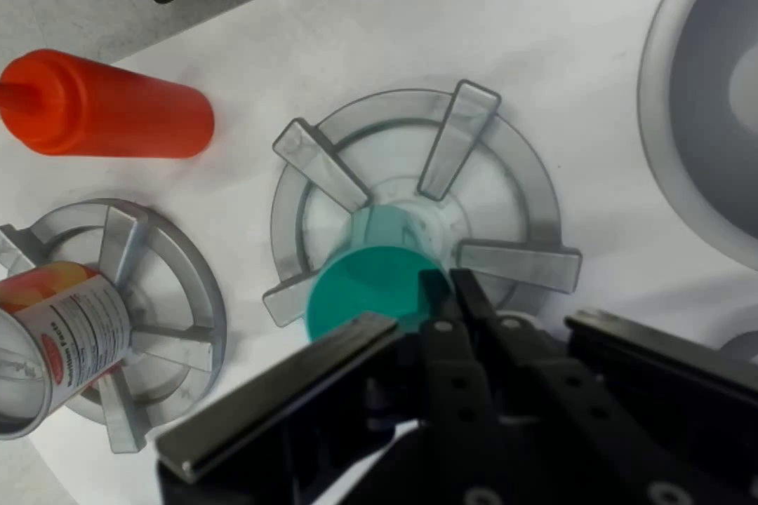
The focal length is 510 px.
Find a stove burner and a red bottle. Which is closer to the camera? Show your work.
Stove burner: pixel (484, 207), depth ≈ 22.7 cm
Red bottle: pixel (82, 107), depth ≈ 17.1 cm
Compare the depths: 17.1 < 22.7
Closer to the camera: red bottle
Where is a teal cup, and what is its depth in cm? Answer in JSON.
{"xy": [366, 283], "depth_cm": 20.1}
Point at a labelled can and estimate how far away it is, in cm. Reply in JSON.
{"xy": [20, 341], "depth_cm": 21.2}
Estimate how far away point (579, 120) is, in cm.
22.0
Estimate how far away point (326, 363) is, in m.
0.111
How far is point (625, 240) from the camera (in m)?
0.227
